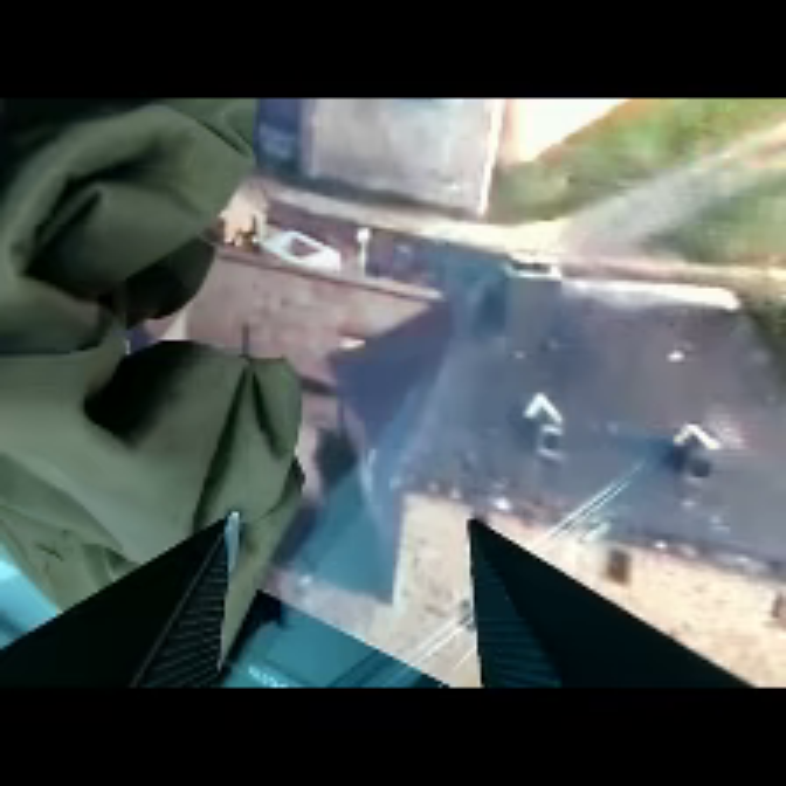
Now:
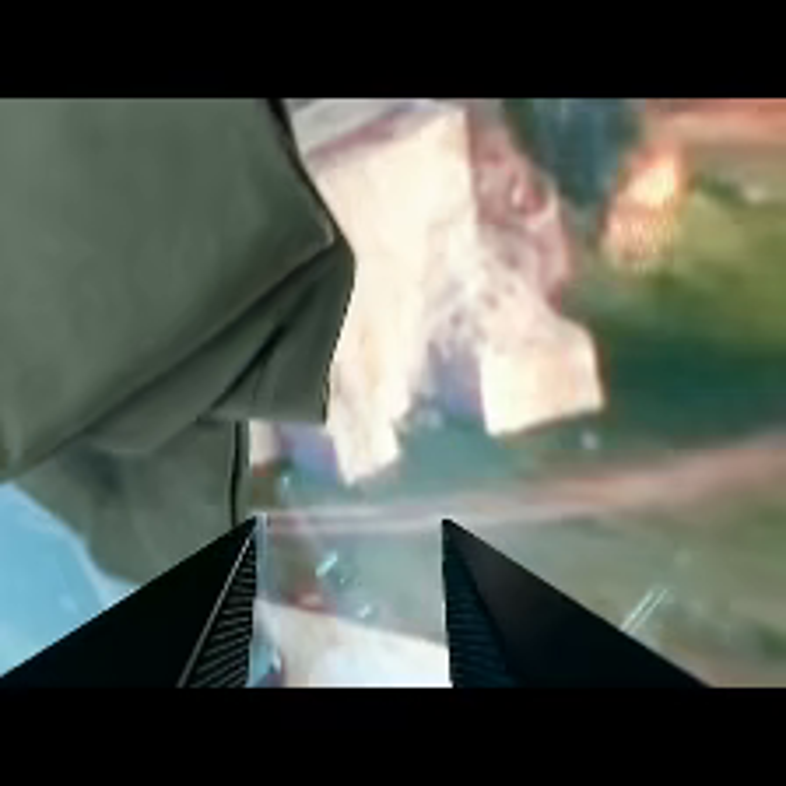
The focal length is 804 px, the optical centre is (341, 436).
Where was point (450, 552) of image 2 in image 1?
on the gripper
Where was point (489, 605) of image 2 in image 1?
on the gripper
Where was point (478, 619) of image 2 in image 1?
on the gripper
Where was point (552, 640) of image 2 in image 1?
on the gripper
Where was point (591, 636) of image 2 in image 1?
on the gripper
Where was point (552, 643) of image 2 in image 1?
on the gripper
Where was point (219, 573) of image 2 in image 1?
on the gripper
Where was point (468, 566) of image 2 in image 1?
on the gripper
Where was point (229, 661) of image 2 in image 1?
on the gripper
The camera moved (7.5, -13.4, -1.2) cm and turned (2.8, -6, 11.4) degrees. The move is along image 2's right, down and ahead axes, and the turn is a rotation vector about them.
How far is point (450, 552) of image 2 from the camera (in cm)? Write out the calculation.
Same point in image 1: it moves with the camera, so can't triangulate
Depth ~ 18.2 cm
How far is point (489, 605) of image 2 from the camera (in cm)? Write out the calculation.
Same point in image 1: it moves with the camera, so can't triangulate
Depth ~ 15.3 cm
